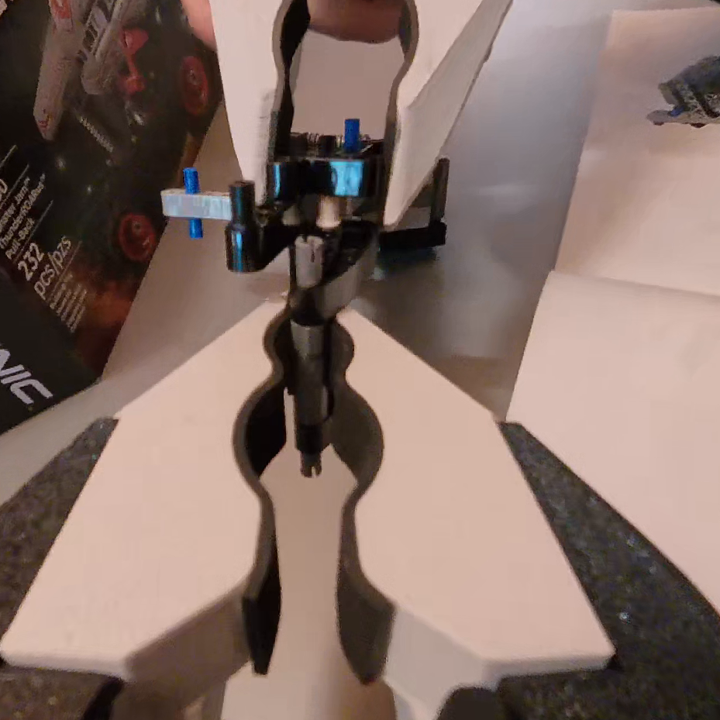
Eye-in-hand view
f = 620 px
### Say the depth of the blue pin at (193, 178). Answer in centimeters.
14.6 centimeters from the camera.

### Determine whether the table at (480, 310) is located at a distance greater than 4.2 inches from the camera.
yes

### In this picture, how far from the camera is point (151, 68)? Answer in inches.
Point (151, 68) sits about 10.7 inches away.

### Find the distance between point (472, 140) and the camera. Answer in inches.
The depth is 11.5 inches.

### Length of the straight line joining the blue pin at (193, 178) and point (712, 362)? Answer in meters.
Just about 0.150 meters.

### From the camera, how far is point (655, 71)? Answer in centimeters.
29.8 centimeters from the camera.

